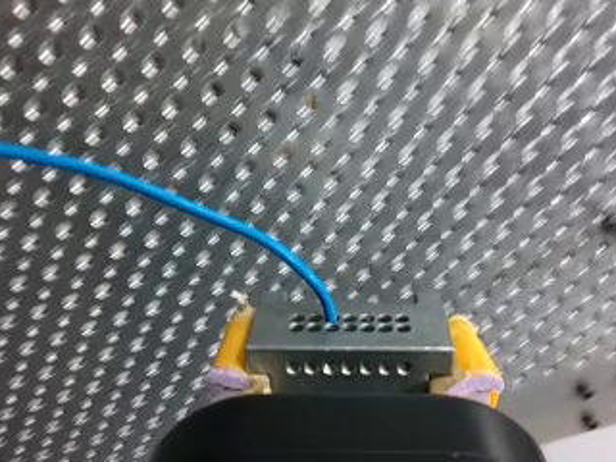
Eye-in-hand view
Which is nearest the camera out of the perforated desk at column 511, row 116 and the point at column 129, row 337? perforated desk at column 511, row 116
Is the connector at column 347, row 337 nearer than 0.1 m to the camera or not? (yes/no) No.
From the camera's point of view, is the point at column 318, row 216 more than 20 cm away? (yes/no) Yes.
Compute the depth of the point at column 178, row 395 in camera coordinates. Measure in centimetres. 36.6
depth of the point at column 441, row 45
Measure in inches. 10.5
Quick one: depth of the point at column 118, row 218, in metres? 0.308
